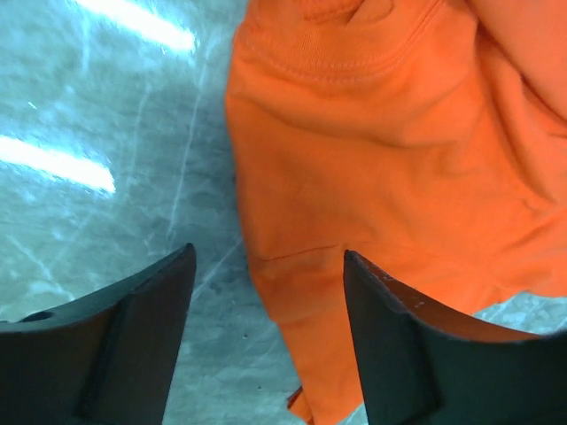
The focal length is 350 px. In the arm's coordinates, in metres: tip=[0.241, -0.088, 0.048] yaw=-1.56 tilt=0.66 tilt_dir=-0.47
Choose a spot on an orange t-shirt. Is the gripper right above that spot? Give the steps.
Orange t-shirt: pixel (399, 126)
Where the gripper would land: (249, 230)
Gap right in the image ≈ 0.075 m
Gap up in the image ≈ 0.052 m
Image right, in the arm's axes = (cos(yaw), sin(yaw)) = (cos(-1.56), sin(-1.56)) = (0.011, -1.000)
Image up, in the arm's axes = (-sin(yaw), cos(yaw)) = (1.000, 0.011)
Move = gap right × image right + gap up × image up = 0.075 × (0.011, -1.000) + 0.052 × (1.000, 0.011) = (0.053, -0.074) m
New position = tip + move = (0.241, -0.088) + (0.053, -0.074) = (0.294, -0.162) m
Length of the move = √(0.053² + (-0.074)²) = 0.091 m
Lined up (within 0.02 m)? 0.091 ≥ 0.02, so no
